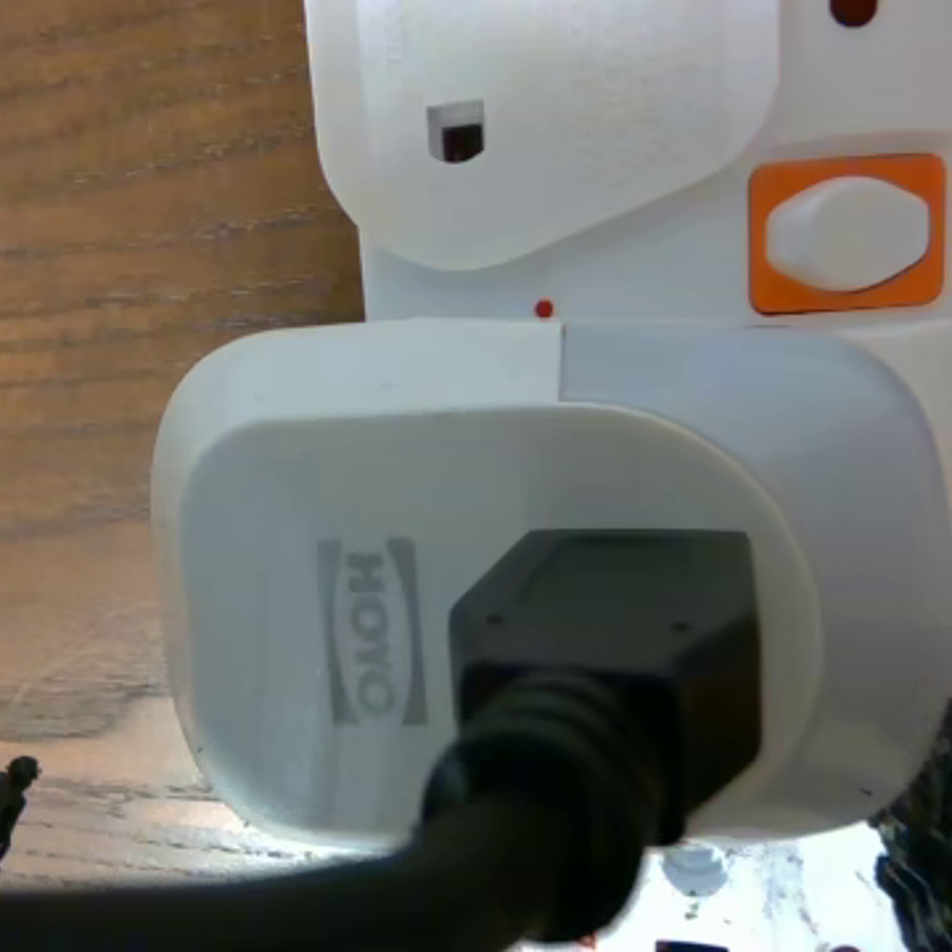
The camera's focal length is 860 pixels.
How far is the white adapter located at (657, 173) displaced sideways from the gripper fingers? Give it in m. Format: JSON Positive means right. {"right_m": 0.027}
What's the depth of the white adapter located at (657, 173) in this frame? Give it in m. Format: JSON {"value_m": 0.087}
